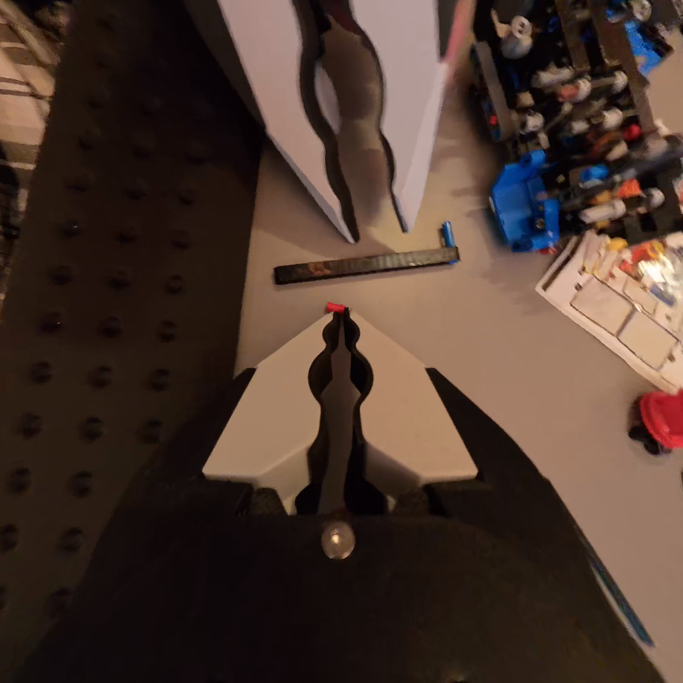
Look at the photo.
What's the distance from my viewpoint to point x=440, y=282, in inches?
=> Somewhere near 6.4 inches.
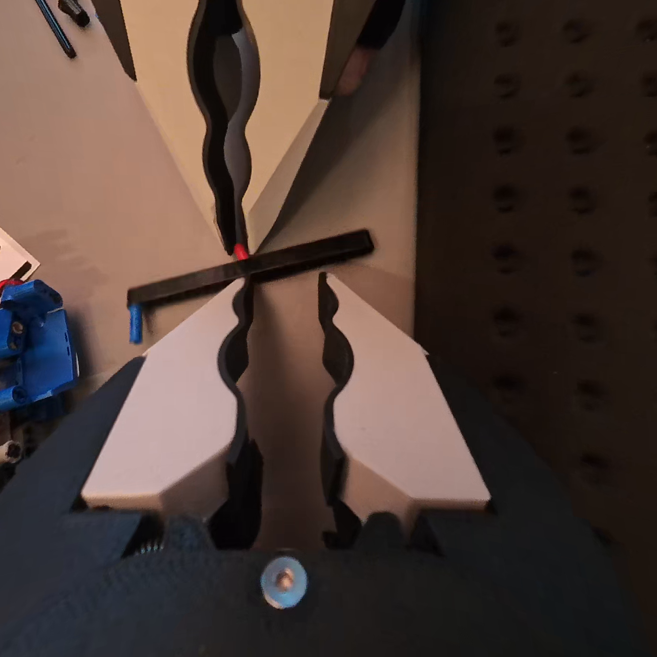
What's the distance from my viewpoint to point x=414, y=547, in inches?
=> Somewhere near 2.6 inches.
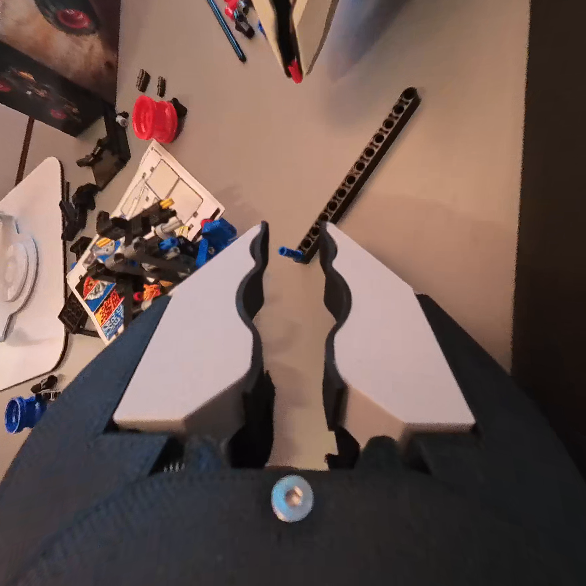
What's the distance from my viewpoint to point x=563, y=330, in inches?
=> Somewhere near 4.5 inches.
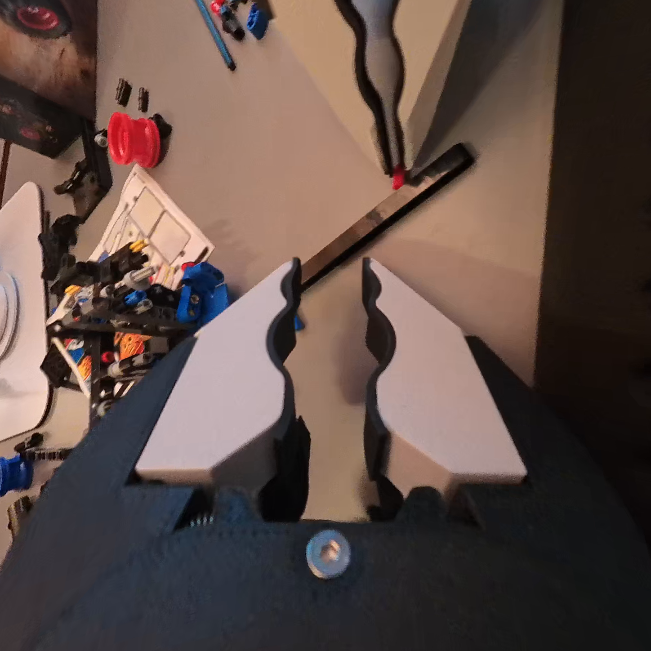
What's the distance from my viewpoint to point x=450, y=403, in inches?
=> Somewhere near 3.0 inches.
